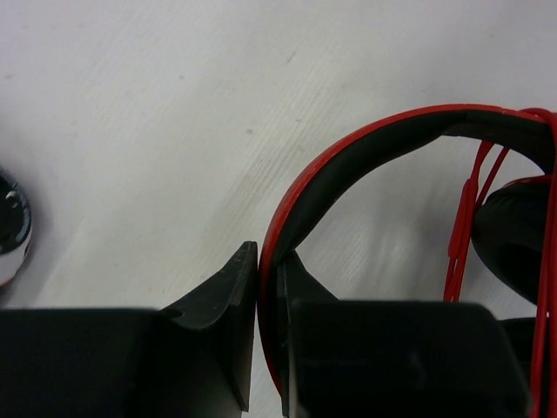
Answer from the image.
Operator: I'd like the distance from the camera to the surface at (500, 270). (in inches) Just the number.
Robot: 6.2
Operator: How far does the surface at (404, 196) lie from the point of view of this shot? (in inches) Just the number.
Robot: 9.6
Operator: Which one's nearer, the surface at (215, 289) or the surface at (315, 26)?
Robot: surface at (215, 289)
Operator: what depth is the surface at (407, 82) at
(in inches) Just the number.
Robot: 9.5
